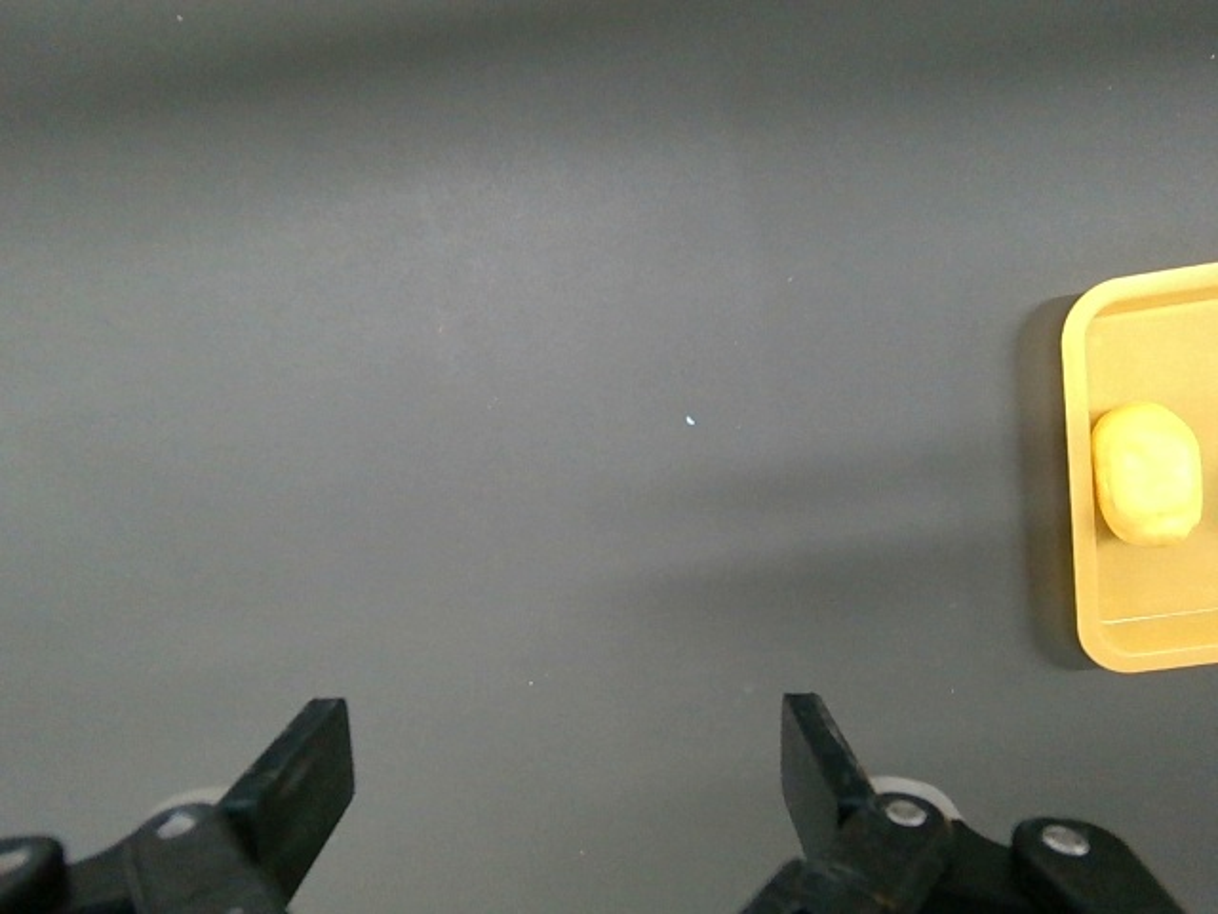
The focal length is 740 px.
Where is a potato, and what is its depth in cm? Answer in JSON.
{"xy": [1144, 475], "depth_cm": 44.8}
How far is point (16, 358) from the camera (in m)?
0.52
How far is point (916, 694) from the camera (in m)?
0.54
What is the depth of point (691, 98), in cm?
47.3
